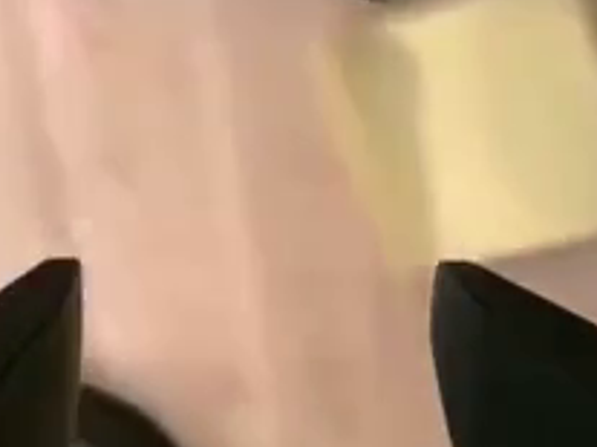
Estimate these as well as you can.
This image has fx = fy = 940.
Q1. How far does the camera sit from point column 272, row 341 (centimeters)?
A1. 36.4 cm

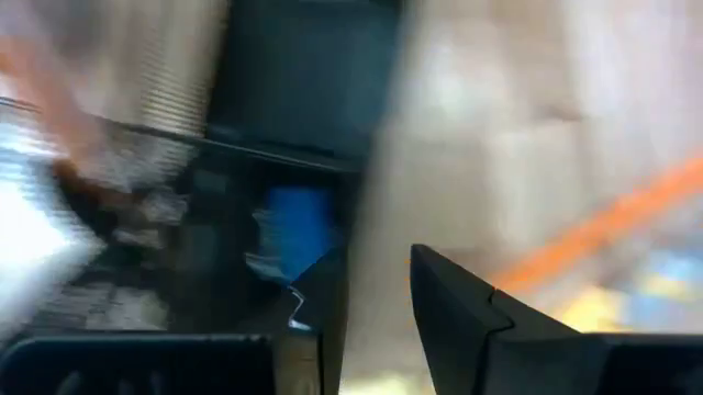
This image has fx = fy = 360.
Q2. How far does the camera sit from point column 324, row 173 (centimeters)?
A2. 17.3 cm

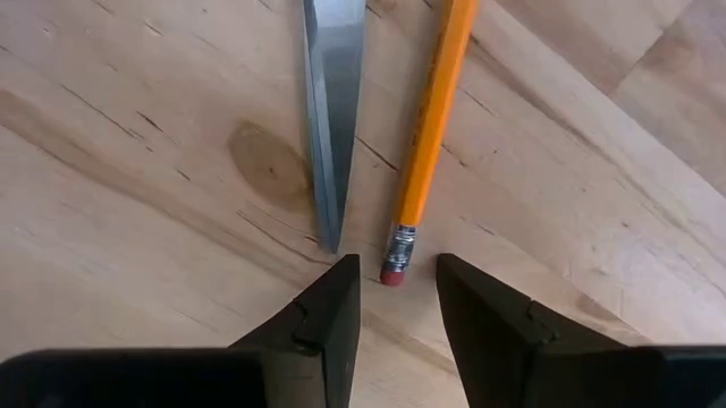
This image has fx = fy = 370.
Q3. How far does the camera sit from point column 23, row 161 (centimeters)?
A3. 9.6 cm

